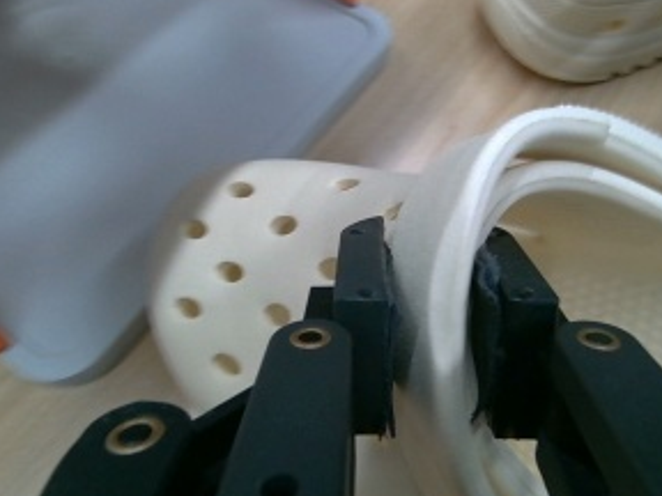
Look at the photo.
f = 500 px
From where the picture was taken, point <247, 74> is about 261mm away.
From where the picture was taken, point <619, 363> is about 63mm away.
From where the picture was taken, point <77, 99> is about 258mm away.
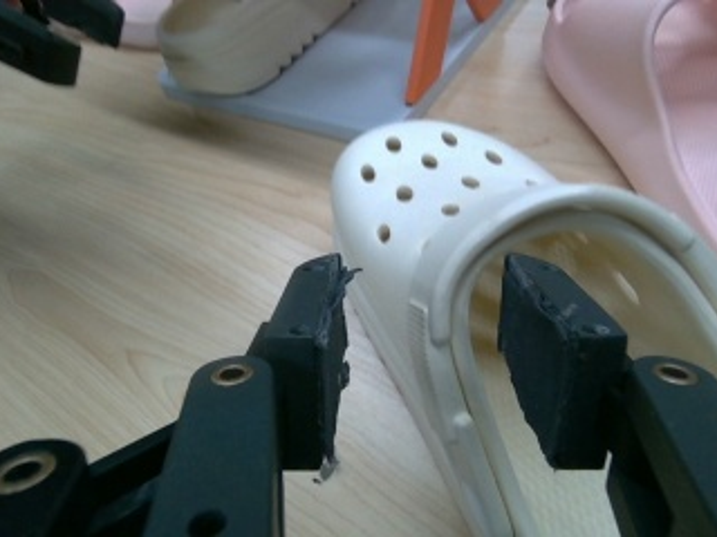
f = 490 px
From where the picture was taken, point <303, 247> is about 278mm away.
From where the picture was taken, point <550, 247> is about 175mm away.
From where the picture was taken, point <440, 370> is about 126mm away.
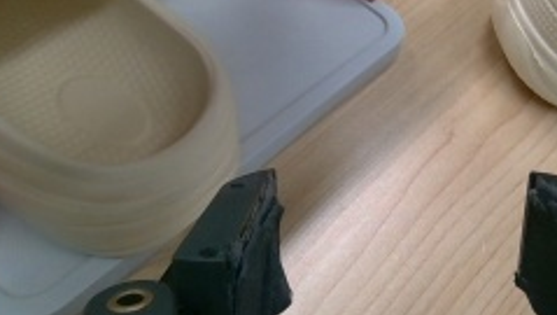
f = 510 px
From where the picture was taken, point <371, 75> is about 272mm away.
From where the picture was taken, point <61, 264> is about 200mm away.
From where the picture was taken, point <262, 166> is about 241mm away.
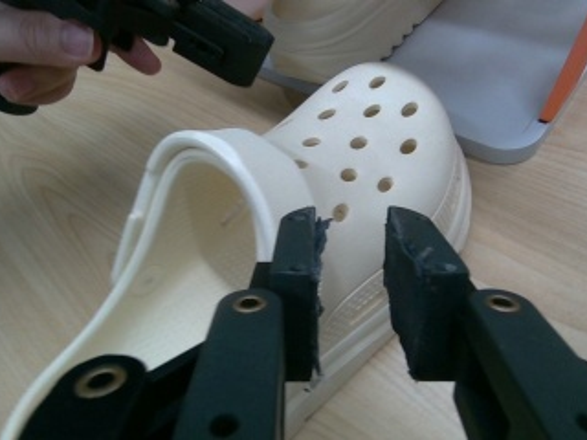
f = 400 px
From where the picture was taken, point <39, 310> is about 255mm away.
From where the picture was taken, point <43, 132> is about 371mm away.
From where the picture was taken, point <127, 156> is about 321mm away.
